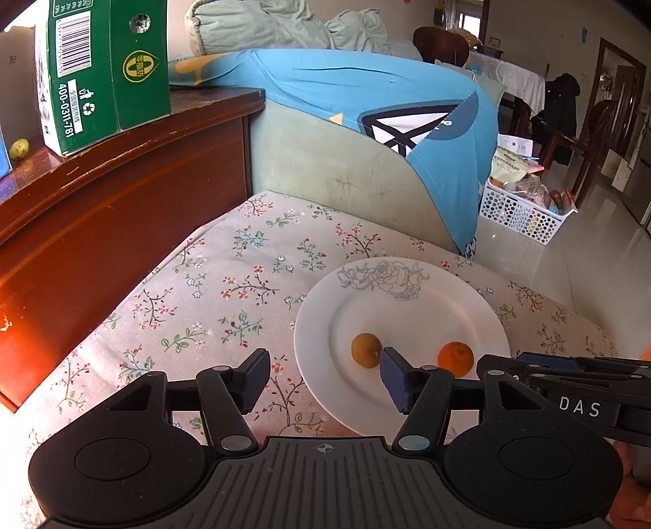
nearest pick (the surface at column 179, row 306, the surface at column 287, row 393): the surface at column 287, row 393
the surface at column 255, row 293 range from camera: 12.1 inches
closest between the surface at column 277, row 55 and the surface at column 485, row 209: the surface at column 277, row 55
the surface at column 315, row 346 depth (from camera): 10.0 inches
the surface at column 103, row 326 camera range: 9.9 inches
